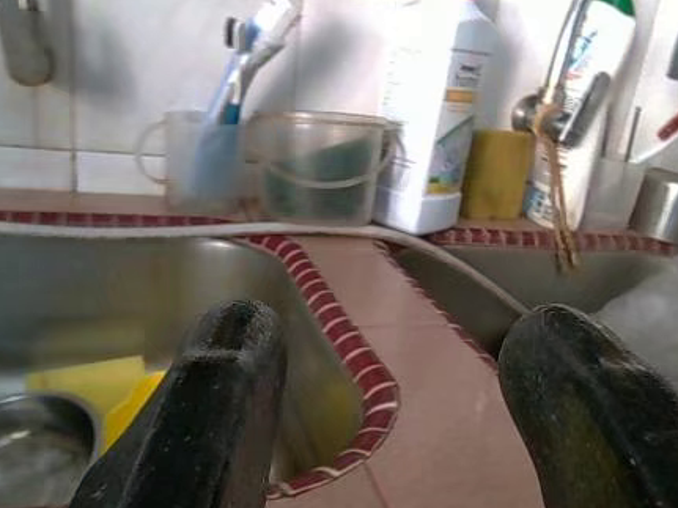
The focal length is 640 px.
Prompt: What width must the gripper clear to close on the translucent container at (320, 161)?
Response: 9.9 cm.

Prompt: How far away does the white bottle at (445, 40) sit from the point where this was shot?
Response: 50.2 cm.

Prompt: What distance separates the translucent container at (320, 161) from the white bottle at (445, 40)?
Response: 14.0 cm.

